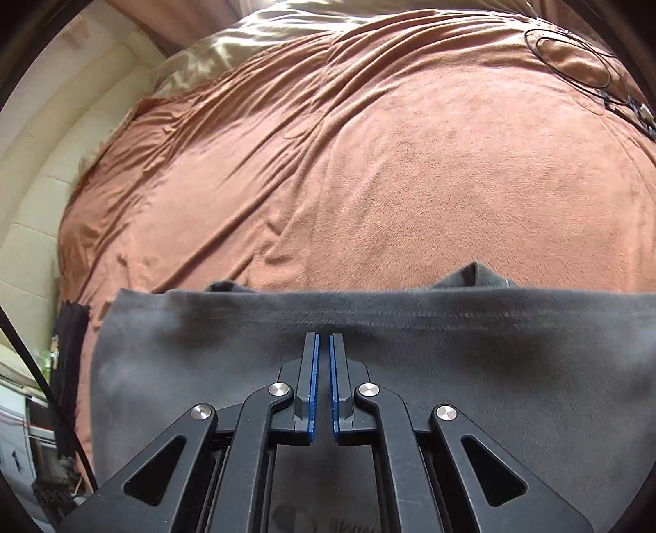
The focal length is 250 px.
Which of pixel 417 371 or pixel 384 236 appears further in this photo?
pixel 384 236

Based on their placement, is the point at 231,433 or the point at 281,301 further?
the point at 281,301

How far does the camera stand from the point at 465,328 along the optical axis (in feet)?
0.321

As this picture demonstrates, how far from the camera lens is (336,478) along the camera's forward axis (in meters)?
0.091

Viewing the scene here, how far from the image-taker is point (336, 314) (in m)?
0.119

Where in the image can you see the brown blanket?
(410, 163)

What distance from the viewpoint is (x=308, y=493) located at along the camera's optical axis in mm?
93

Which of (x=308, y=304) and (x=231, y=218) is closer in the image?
(x=308, y=304)

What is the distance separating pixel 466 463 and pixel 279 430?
0.054 meters

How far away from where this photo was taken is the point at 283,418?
0.071 meters

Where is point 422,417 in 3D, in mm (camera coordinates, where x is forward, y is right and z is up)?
(68, 30, -44)

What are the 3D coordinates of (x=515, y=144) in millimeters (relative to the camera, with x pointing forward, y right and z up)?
(133, 139, 97)

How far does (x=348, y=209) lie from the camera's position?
0.524 ft

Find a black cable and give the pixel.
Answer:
[582,61]

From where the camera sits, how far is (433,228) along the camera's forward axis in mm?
137

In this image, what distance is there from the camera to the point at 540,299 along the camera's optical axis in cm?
8.2

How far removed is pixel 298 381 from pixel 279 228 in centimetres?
12.2

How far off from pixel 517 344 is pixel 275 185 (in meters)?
0.199

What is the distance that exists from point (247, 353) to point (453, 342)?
0.102m
